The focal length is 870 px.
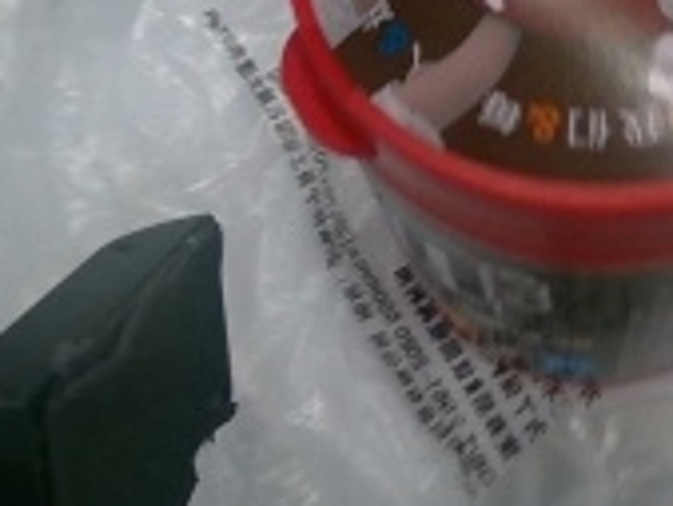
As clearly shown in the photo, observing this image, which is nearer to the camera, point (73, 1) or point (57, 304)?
point (57, 304)

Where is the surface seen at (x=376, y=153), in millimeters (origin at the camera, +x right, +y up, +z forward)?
(4, 10, 85)

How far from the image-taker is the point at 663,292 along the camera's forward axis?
90 mm

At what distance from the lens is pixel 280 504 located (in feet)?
0.450

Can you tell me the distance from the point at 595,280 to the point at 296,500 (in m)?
0.069

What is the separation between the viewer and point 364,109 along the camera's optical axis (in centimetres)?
8.1

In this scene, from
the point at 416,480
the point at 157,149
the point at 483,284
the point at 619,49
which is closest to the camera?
the point at 619,49

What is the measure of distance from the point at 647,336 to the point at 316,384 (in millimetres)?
59

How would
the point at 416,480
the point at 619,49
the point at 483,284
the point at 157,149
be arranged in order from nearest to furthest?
the point at 619,49, the point at 483,284, the point at 416,480, the point at 157,149

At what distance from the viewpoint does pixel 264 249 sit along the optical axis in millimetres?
155

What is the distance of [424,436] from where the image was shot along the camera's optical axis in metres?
0.138

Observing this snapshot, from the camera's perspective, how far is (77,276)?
0.285ft

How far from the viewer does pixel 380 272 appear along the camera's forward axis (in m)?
0.151

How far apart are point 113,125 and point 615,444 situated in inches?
4.07

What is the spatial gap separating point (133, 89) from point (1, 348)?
96mm

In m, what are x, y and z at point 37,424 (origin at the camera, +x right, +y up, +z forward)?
(-0.021, -0.012, 0.067)

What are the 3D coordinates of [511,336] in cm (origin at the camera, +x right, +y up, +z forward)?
(2.4, -1.1, 11.5)

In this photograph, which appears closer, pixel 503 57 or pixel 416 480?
pixel 503 57

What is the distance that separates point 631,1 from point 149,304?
5.2 cm

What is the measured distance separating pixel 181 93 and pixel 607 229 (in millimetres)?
103

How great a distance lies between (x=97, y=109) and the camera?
0.536ft

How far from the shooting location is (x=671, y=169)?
0.071m

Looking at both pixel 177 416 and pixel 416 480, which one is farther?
pixel 416 480
